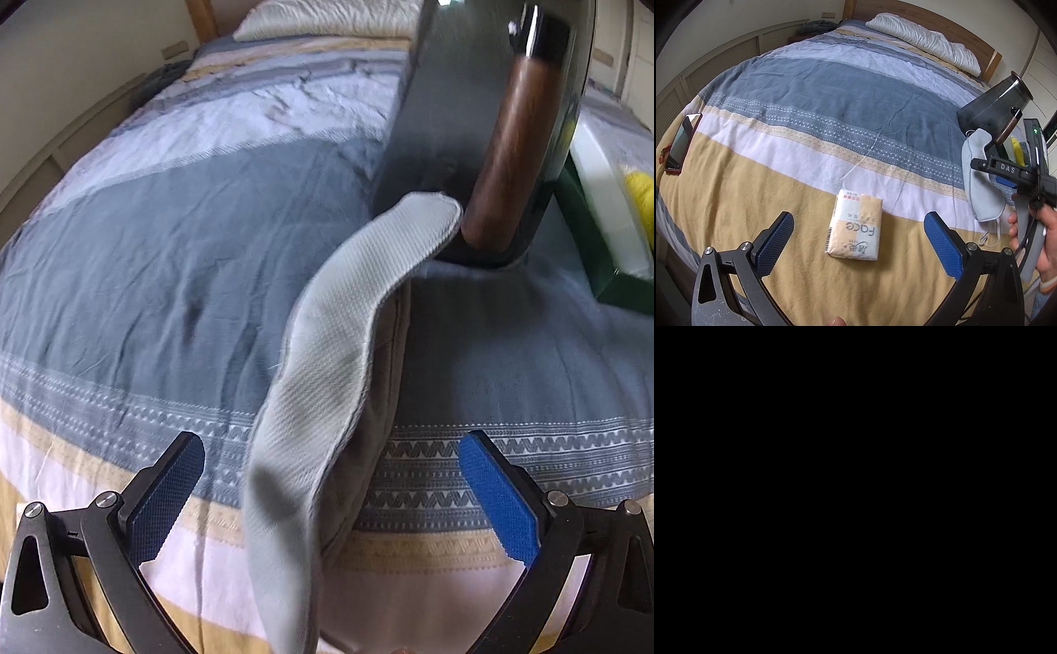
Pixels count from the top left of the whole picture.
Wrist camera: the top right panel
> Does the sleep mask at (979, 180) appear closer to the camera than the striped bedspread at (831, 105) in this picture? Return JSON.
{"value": true}
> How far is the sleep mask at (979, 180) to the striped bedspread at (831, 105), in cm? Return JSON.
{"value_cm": 31.0}
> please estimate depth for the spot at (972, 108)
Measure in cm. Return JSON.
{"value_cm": 31.7}
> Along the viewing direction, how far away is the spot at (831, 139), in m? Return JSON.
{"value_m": 0.234}
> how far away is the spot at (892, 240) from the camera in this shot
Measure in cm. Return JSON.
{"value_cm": 17.5}
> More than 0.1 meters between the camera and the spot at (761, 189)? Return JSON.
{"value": true}
